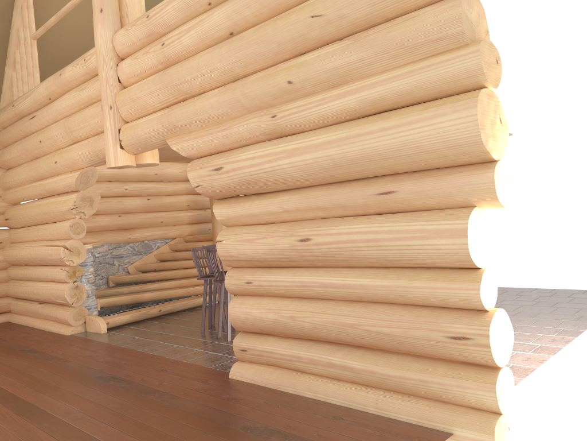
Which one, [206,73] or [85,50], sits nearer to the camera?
[206,73]

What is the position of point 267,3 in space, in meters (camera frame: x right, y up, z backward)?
(-0.26, 2.13, -5.00)

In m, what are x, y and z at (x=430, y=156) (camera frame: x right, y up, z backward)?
(1.02, 0.48, -3.81)

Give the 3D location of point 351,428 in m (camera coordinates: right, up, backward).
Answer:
(0.45, -1.61, -3.96)

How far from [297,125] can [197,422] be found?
2791mm

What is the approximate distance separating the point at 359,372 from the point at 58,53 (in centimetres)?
988

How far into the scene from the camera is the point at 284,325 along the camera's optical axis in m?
4.95

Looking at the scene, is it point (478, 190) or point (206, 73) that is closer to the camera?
point (478, 190)

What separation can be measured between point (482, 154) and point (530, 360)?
2.73m

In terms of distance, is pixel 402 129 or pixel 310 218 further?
pixel 310 218

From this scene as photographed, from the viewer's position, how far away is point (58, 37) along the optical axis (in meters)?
10.7

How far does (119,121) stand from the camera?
7.11m

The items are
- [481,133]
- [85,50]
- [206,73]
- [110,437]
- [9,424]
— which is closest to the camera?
[481,133]

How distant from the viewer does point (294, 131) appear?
4.90 meters

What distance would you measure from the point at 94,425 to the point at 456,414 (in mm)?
3066

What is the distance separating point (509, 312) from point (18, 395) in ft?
21.2

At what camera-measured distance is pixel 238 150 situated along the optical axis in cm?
536

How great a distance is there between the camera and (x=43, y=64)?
10832mm

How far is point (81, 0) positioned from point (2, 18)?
9.29 ft

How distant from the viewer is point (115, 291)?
10008 mm

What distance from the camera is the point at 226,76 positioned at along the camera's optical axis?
5.50 metres

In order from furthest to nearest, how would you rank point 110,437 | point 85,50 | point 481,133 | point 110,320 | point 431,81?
point 85,50 → point 110,320 → point 110,437 → point 431,81 → point 481,133

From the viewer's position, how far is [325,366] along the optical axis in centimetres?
465
